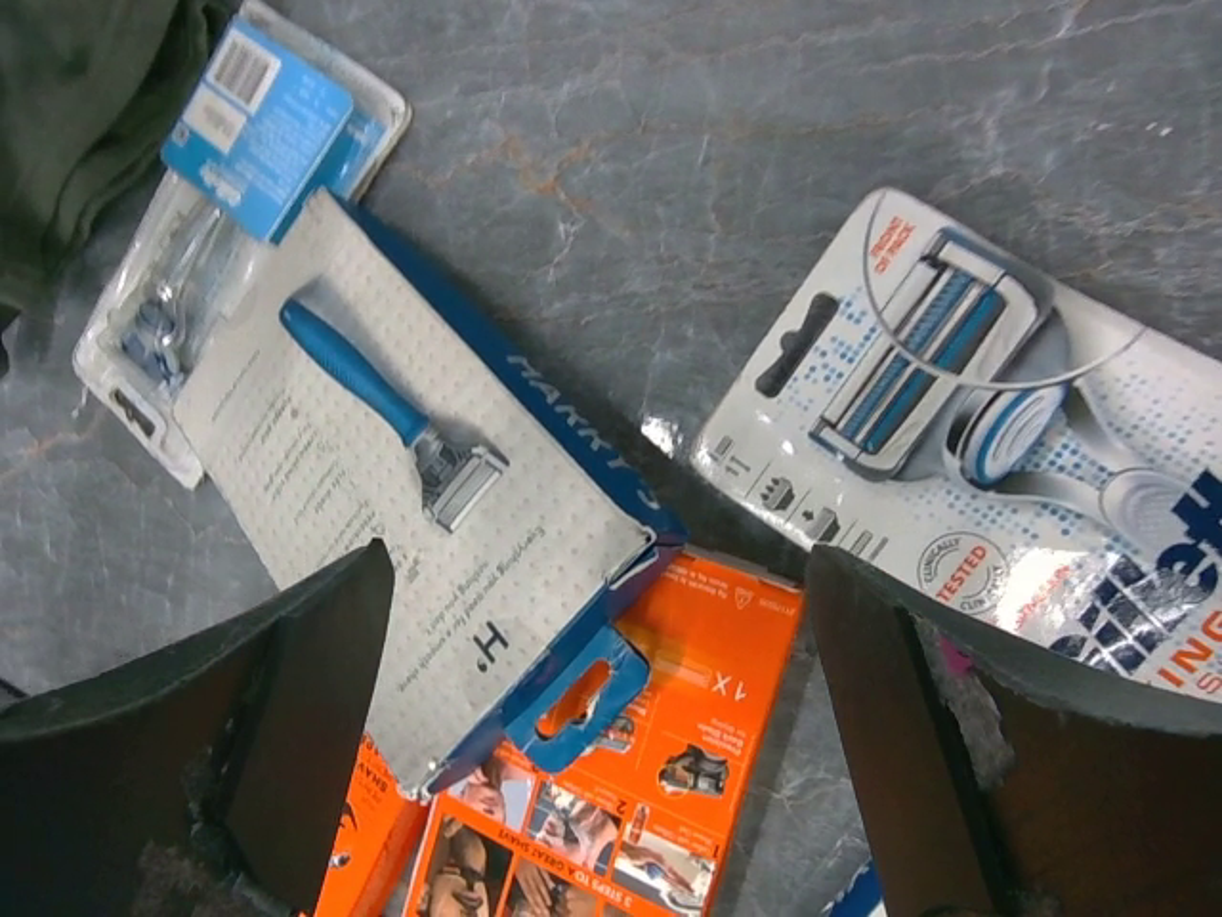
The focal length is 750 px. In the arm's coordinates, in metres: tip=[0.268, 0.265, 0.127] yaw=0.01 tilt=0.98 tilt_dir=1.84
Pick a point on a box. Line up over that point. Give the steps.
Box: at (510, 597)
Where the gripper would land: (716, 543)
Offset right in the image ≈ -0.049 m
Offset up in the image ≈ -0.015 m
Image right, in the arm's axes = (cos(yaw), sin(yaw)) = (cos(0.01), sin(0.01)) = (1.000, 0.010)
Image up, in the arm's axes = (-sin(yaw), cos(yaw)) = (-0.010, 1.000)
Move = offset right × image right + offset up × image up = -0.049 × (1.000, 0.010) + (-0.015) × (-0.010, 1.000) = (-0.049, -0.015) m
New position = tip + move = (0.268, 0.265) + (-0.049, -0.015) = (0.219, 0.250) m
Length of the move = √((-0.049)² + (-0.015)²) = 0.051 m
Lined up before the move (within 0.02 m)? 0.051 ≥ 0.02, so no
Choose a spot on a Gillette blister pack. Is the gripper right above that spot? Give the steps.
Gillette blister pack: at (948, 419)
Where the gripper would land: (716, 543)
Offset right in the image ≈ 0.071 m
Offset up in the image ≈ 0.036 m
Image right, in the arm's axes = (cos(yaw), sin(yaw)) = (cos(0.01), sin(0.01)) = (1.000, 0.010)
Image up, in the arm's axes = (-sin(yaw), cos(yaw)) = (-0.010, 1.000)
Move = offset right × image right + offset up × image up = 0.071 × (1.000, 0.010) + 0.036 × (-0.010, 1.000) = (0.071, 0.037) m
New position = tip + move = (0.268, 0.265) + (0.071, 0.037) = (0.339, 0.302) m
Length of the move = √(0.071² + 0.037²) = 0.080 m
Lined up (within 0.02 m)? 0.080 ≥ 0.02, so no
